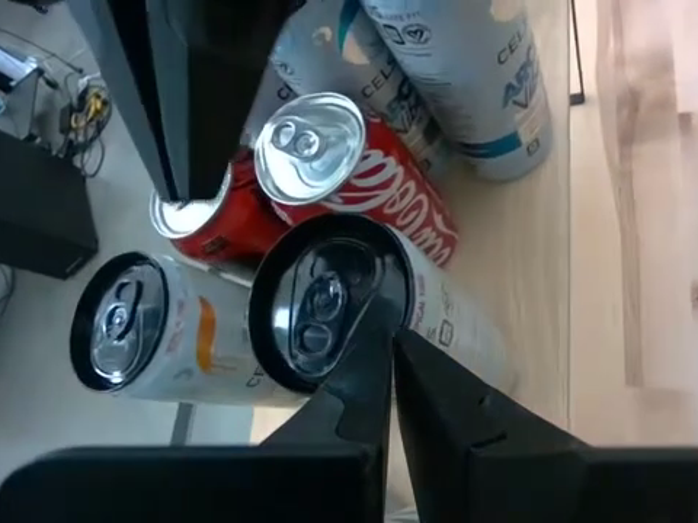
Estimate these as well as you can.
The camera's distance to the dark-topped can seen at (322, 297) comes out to 5.2 in.
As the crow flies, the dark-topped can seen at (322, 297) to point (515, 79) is 5.5 in.
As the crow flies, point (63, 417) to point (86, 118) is 61.7 in.
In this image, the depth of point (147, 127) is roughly 4.3 in.
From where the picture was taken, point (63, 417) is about 76.9 in away.
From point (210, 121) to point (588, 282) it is 13.9 in.
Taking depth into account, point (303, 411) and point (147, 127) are 3.1 in apart.
